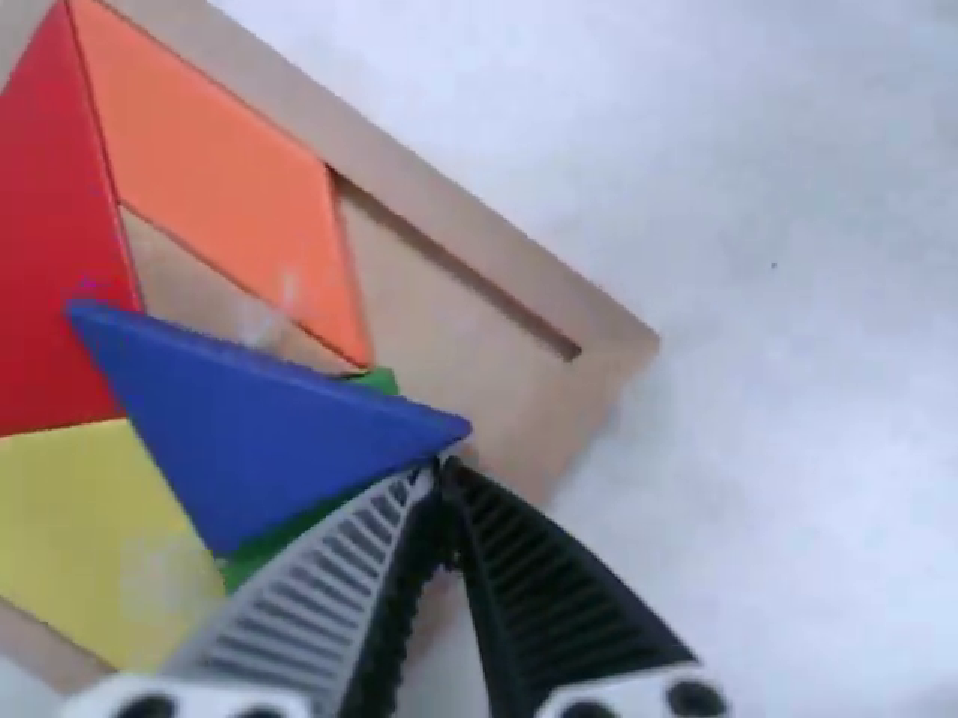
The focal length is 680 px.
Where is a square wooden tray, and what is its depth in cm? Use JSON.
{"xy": [494, 284], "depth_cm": 10.8}
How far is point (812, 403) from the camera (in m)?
0.115
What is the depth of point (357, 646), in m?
0.088
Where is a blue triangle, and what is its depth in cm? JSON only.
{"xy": [253, 434], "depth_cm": 10.9}
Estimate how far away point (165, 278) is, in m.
0.109
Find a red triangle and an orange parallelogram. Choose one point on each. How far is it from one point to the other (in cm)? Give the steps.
Red triangle: at (45, 269), depth ≈ 10.9 cm
Orange parallelogram: at (225, 195), depth ≈ 10.6 cm
Gap across the image ≈ 3.2 cm
Depth gap = 10.9 - 10.6 = 0.3 cm
Distance = √(gap across the image² + depth gap²) = √(3.2² + 0.3²) = 3.2 cm
